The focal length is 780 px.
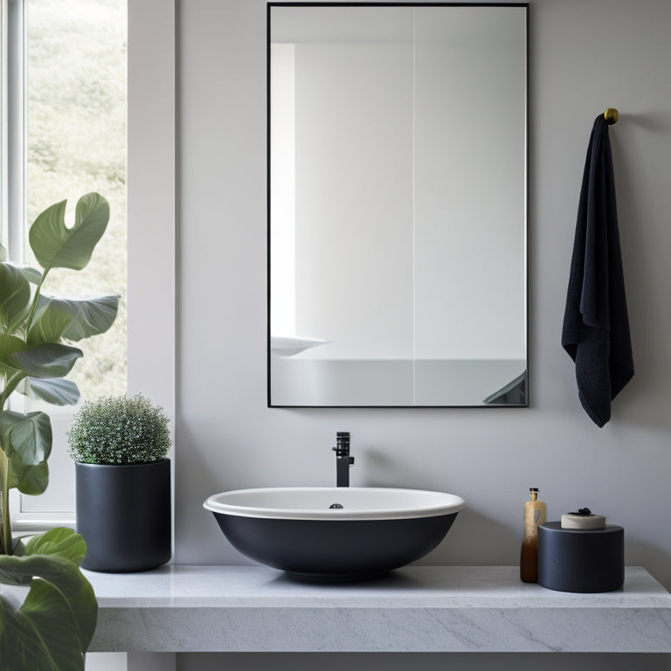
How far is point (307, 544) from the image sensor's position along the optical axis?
1788 mm

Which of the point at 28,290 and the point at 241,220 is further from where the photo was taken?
the point at 241,220

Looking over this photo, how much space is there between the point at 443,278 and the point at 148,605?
1.11m

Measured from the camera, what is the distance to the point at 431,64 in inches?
84.3

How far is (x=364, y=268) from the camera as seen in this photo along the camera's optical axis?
215 centimetres

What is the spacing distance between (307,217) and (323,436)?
0.60m

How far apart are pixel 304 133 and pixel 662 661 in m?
1.73

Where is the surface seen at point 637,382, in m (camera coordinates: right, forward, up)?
(0.82, 2.13, -0.13)

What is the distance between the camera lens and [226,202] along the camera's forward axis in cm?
216

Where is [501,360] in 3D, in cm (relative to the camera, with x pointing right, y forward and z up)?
(45, 214, -7)

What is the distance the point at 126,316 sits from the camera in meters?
2.26

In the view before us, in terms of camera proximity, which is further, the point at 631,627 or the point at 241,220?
the point at 241,220

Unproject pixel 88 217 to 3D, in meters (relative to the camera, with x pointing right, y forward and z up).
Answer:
(-0.59, 1.88, 0.28)

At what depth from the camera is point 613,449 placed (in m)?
2.12

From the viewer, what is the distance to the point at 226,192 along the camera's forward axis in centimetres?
216

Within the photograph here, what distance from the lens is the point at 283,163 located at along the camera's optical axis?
2.15 m

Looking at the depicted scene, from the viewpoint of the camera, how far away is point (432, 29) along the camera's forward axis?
214 centimetres

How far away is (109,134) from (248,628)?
58.5 inches

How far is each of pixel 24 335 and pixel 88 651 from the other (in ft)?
2.49

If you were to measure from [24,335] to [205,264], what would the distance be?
20.1 inches

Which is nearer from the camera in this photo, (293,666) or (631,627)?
(631,627)
